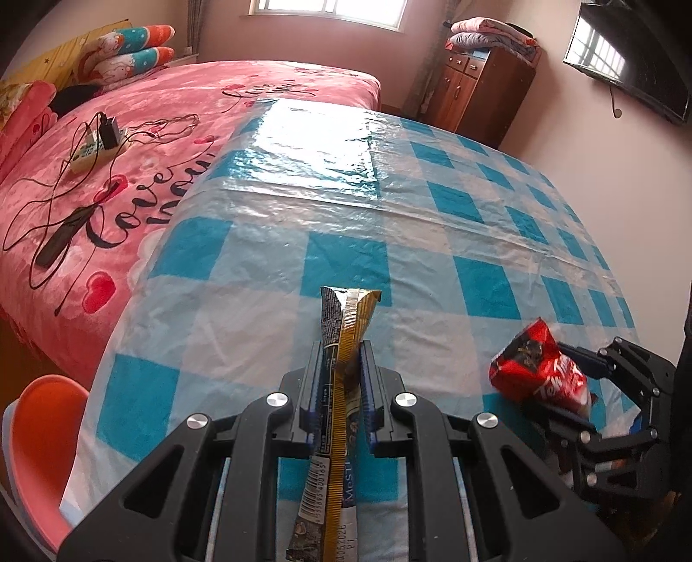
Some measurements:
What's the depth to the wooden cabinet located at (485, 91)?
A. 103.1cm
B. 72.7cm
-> A. 103.1cm
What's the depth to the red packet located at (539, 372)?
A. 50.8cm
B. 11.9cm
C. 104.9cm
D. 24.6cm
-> B. 11.9cm
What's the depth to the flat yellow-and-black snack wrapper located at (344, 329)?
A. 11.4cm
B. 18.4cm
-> A. 11.4cm
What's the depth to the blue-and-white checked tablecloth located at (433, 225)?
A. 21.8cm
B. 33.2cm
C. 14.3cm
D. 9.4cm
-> A. 21.8cm
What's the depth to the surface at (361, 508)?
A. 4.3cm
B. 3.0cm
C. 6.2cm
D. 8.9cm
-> D. 8.9cm
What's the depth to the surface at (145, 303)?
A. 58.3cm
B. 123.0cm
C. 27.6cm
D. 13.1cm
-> D. 13.1cm
